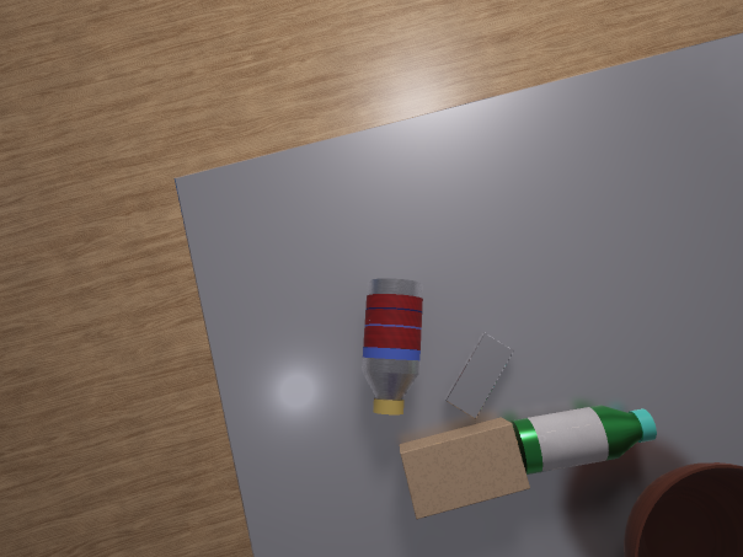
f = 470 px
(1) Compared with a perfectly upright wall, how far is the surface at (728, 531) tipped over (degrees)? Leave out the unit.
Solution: 48
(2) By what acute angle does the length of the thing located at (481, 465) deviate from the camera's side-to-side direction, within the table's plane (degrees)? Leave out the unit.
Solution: 14
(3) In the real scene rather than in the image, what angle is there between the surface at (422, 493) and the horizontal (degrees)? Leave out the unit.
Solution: 0
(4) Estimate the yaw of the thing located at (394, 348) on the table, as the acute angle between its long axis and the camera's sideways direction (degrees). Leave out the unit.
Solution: 86
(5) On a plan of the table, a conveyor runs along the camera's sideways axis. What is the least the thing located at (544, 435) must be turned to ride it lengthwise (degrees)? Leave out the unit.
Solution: 9
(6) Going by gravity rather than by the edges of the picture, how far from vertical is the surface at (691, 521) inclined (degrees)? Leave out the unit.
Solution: 90
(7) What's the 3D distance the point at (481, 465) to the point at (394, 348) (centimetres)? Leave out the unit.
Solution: 13.5
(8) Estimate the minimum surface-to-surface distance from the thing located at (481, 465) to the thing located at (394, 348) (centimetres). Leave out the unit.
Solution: 3.2
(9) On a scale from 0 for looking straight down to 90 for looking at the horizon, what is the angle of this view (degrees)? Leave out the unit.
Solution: 10
